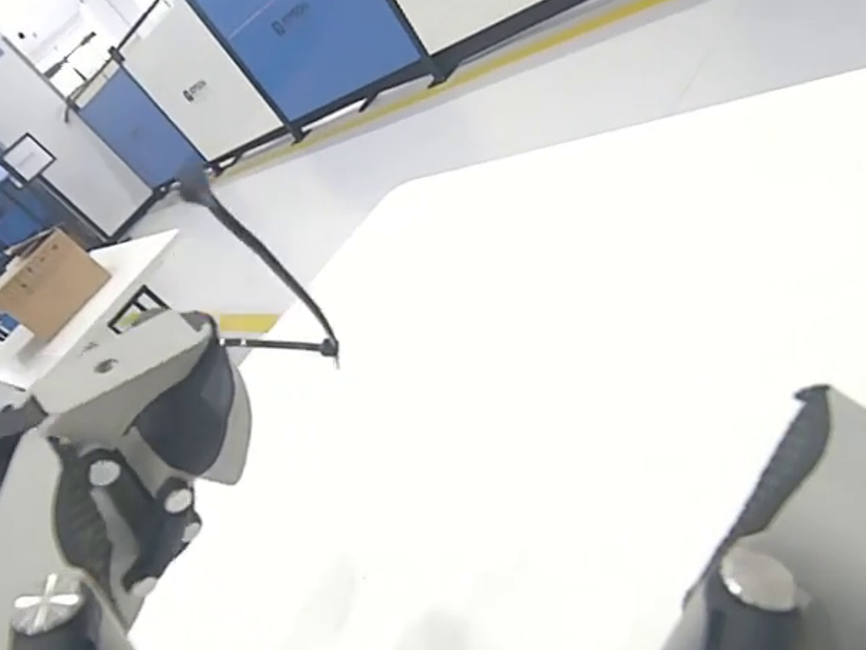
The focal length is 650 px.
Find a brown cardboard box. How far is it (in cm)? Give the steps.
Location: (50, 280)
Opposite edges: (13, 318), (82, 249)
Size in the image = √((82 − 13)² + (318 − 249)²) = 98 px
Physical size ≈ 23.3 cm
Depth = focal length × physical size ÷ size in the image = 650 × 23.3 ÷ 98 = 154.5 cm
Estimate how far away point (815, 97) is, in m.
0.39
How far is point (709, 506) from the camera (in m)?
0.26
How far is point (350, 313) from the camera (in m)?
0.58
